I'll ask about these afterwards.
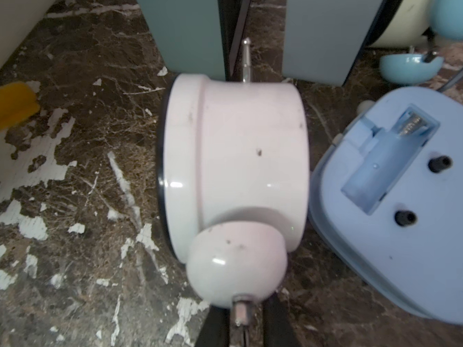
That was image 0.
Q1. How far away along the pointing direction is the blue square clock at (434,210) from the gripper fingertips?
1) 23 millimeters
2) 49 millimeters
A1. 1

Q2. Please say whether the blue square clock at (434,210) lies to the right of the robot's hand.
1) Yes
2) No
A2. 1

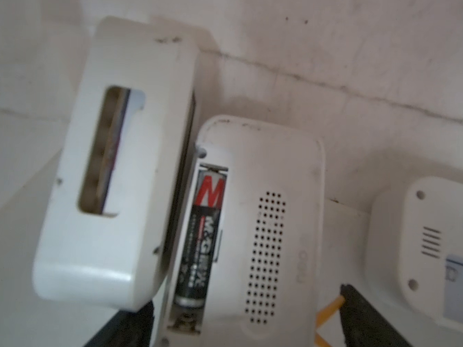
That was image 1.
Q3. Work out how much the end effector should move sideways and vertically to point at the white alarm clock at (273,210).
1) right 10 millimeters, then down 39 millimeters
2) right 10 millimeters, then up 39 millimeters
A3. 2

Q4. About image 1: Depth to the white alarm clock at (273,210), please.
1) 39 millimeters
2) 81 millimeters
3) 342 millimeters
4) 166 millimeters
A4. 2

